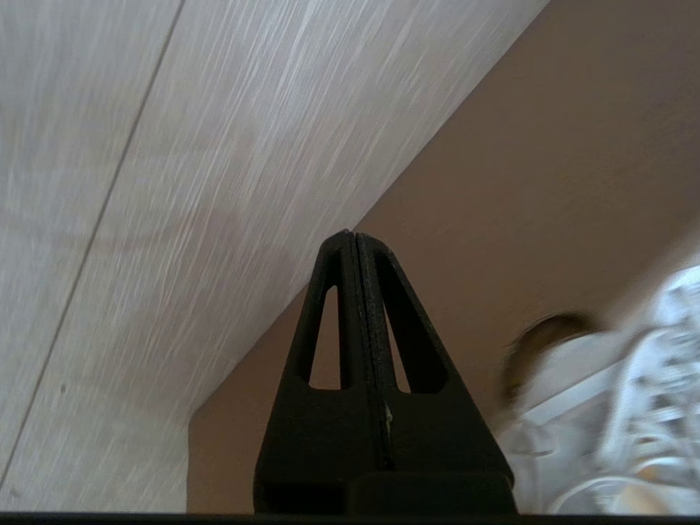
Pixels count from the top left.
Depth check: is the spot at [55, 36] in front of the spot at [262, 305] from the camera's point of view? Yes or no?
Yes

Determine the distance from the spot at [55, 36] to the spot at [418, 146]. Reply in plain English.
Straight-line distance, the spot at [55, 36] to the spot at [418, 146]: 0.138 m.

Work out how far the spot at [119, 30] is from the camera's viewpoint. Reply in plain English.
The camera's distance to the spot at [119, 30] comes out to 0.153 m.

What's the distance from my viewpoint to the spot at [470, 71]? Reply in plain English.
Relative to the camera, the spot at [470, 71] sits at a depth of 0.193 m.

